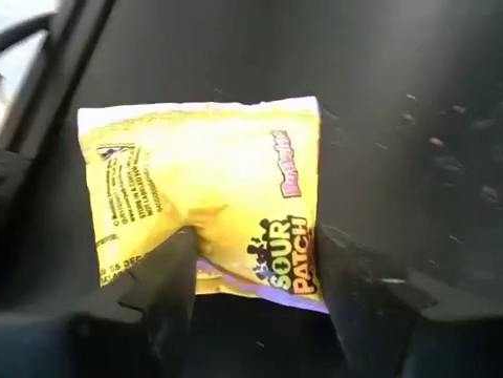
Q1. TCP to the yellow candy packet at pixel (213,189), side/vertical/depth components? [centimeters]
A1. left: 1 centimetre, then up: 2 centimetres, then forward: 0 centimetres

